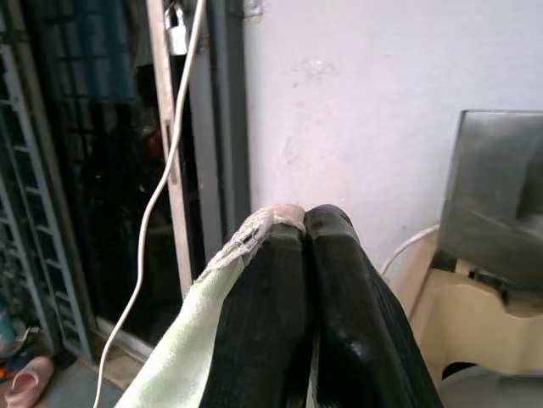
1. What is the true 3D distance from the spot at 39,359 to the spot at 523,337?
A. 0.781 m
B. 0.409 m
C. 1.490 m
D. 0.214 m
C.
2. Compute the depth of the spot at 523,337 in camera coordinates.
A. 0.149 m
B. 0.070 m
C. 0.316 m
C.
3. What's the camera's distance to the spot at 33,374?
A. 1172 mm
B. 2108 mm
A.
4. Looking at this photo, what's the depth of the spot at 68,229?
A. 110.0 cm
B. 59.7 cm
A.
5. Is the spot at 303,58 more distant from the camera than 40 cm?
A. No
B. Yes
B.
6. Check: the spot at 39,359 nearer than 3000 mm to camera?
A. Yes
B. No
A.
